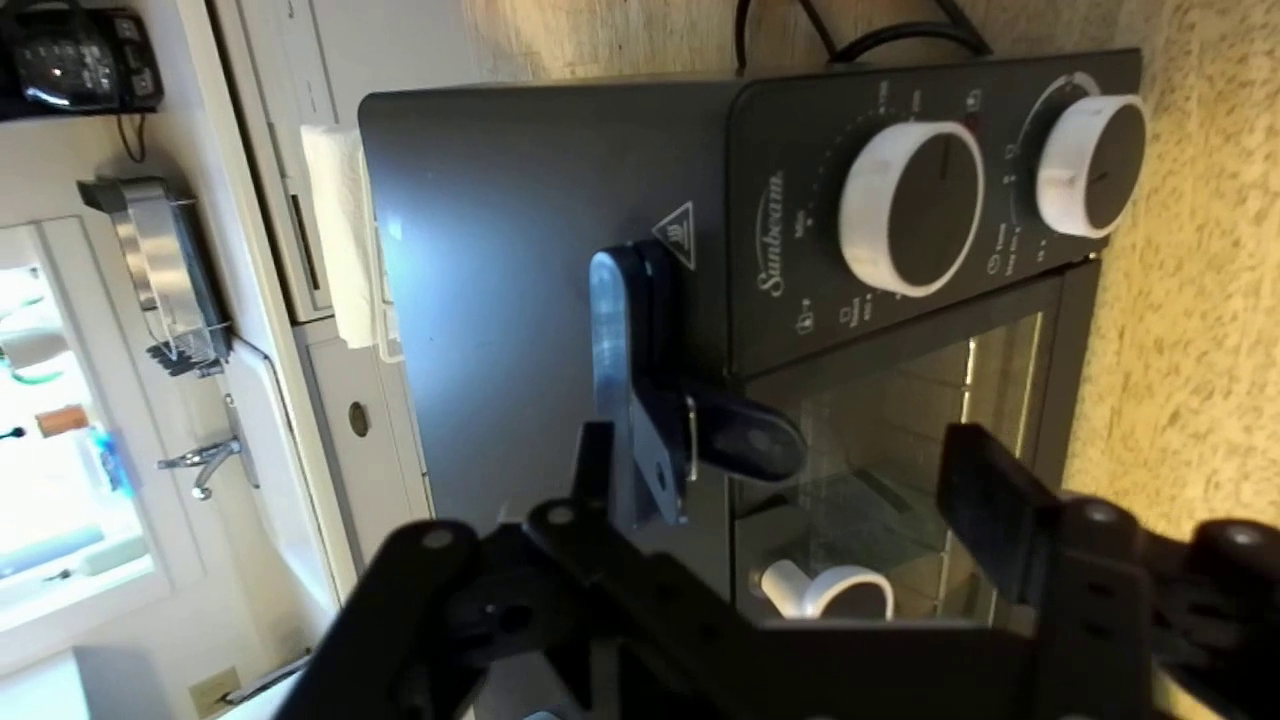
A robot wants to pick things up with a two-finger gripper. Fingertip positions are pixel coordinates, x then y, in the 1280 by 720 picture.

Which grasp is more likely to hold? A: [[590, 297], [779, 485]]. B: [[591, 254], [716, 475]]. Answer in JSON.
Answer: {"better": "A", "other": "finger_hits_object"}

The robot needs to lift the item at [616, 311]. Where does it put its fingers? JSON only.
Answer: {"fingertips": [[590, 360], [801, 427]]}

